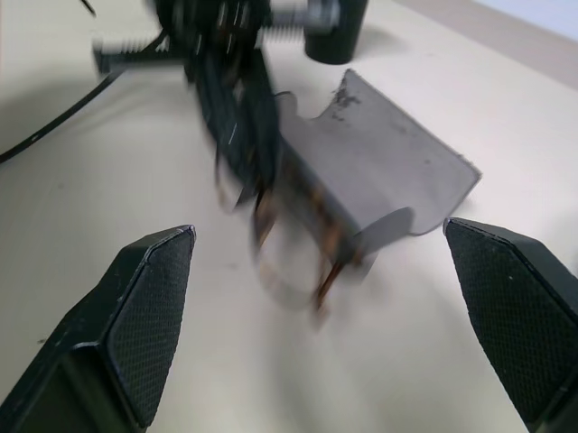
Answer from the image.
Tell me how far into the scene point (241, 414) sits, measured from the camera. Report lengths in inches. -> 5.9 inches.
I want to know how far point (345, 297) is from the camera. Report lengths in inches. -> 7.5 inches.
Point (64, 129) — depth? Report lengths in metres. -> 0.272 metres.
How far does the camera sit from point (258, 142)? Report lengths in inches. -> 6.2 inches.
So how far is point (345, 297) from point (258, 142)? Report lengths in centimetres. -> 9.5 centimetres.
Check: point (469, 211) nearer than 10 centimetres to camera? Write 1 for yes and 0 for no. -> 0
